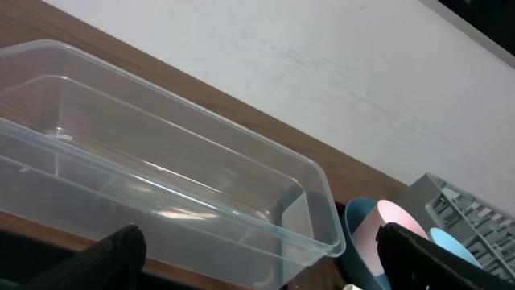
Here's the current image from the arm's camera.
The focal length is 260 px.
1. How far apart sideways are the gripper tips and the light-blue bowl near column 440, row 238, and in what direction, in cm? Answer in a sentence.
Relative to the jaws, the side-to-side position of the light-blue bowl near column 440, row 238 is 25.6 centimeters to the right.
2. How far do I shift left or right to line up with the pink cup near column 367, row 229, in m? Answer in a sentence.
Seen from the wrist camera, the pink cup near column 367, row 229 is offset from the fingertips by 0.137 meters to the right.
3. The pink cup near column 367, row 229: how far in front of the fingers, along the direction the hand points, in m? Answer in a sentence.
Measured along the approach axis, the fingertips are short of the pink cup near column 367, row 229 by 0.179 meters.
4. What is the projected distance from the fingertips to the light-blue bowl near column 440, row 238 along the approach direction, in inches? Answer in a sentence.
The gripper's remaining advance to be level with the light-blue bowl near column 440, row 238 is 7.9 inches.
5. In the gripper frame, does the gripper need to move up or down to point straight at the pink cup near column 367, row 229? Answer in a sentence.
In the gripper's frame, the vertical direction toward the pink cup near column 367, row 229 is down.
